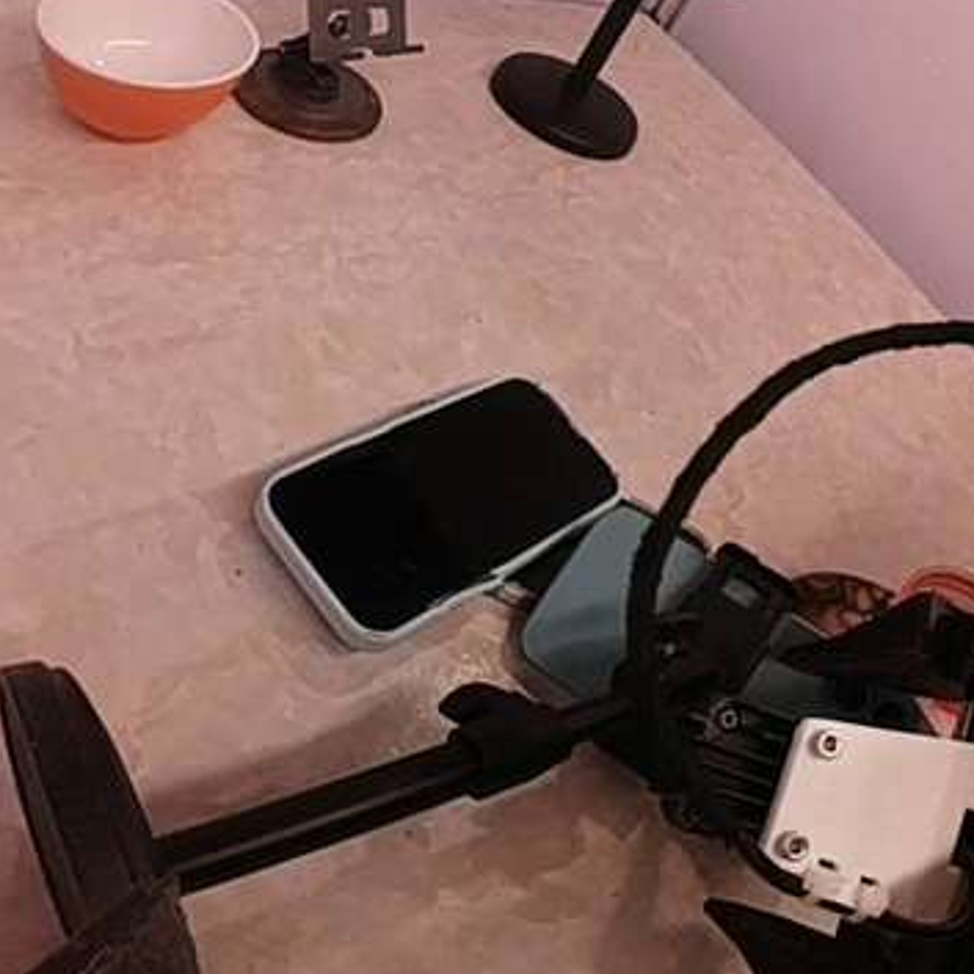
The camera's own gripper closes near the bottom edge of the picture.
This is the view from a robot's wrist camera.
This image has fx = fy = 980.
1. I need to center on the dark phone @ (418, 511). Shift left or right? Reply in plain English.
In the photo, the dark phone @ (418, 511) is found to the left of the gripper.
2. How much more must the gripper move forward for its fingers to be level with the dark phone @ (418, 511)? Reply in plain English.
Looking down the gripper's axis, the fingertips are behind the dark phone @ (418, 511) by 250 mm.
